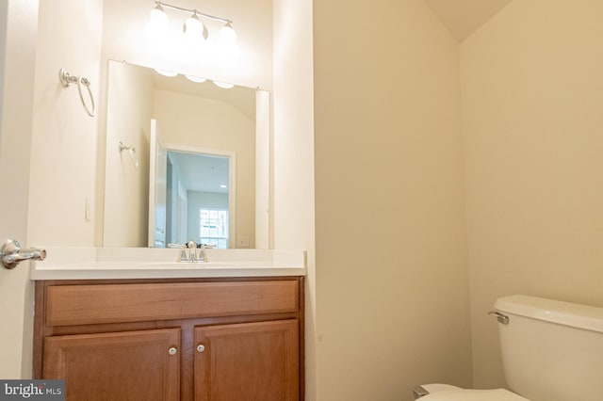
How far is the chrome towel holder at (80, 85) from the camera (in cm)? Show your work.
Edges: (58, 71), (96, 112)
True span ~ 22.6 cm
Span in pixels = sqrt((96 - 58)**2 + (112 - 71)**2) = 56 px
Focal length ~ 320 px
Depth = focal length * true span / span in pixels = 320 * 22.6 / 56 = 129.1 cm
